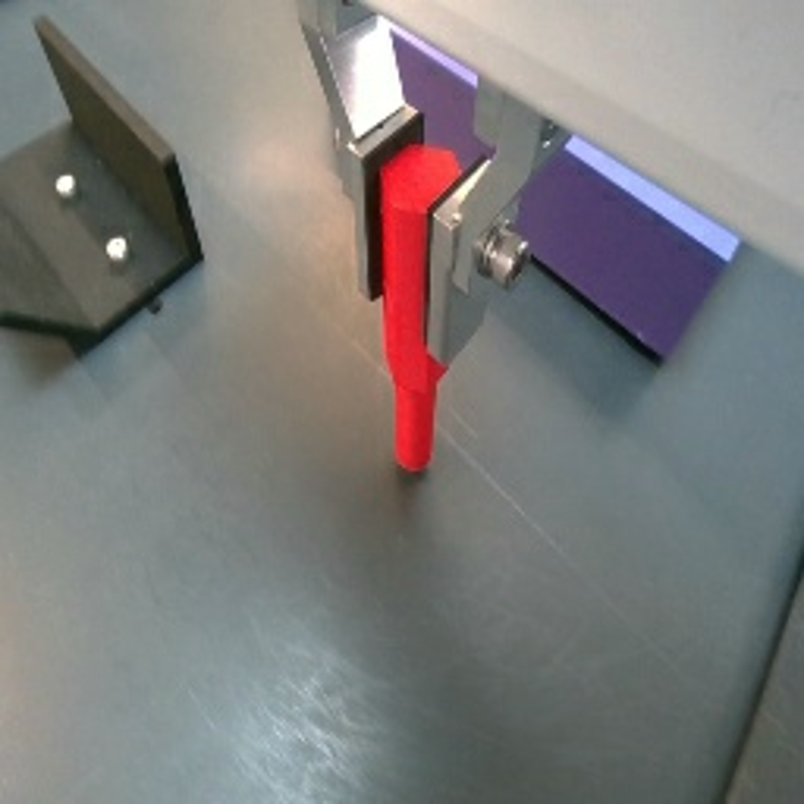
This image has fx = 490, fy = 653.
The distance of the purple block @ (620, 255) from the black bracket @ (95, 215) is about 262 mm.
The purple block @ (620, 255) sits 221 mm from the camera.
